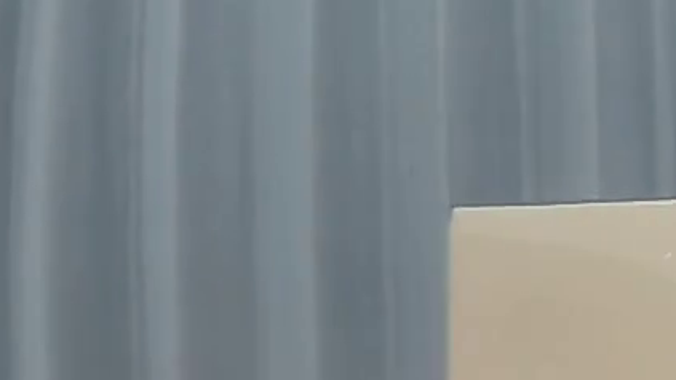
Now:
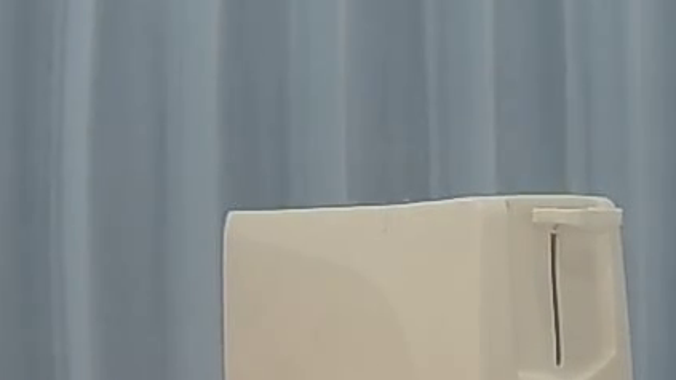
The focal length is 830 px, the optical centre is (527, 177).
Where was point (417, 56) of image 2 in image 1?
[514, 57]
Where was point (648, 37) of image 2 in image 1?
out of view
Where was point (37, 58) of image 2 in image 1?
[116, 56]
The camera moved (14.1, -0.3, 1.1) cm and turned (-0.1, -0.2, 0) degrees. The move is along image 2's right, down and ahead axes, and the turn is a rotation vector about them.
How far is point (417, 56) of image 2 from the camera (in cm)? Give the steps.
In image 1: (514, 57)
Lens distortion: small
Corrected for the turn = (514, 57) rotated by (0.1, 0.2, 0) degrees = (517, 56)
Parallax in x = 517 - 417 = 100 px
Pixels from centre = 517 - 527 = -10 px
Depth = (focal length · move right - pixels from centre · move ahead) / parallax = (830 · 14.1 - (-10) · 1.1) / 100 = (11703 - (-11)) / 100 = 11714 / 100 = 117.1 cm
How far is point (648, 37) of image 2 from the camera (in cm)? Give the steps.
In image 1: out of view, so can't triangulate
Depth by eye ≈ 114.8 cm
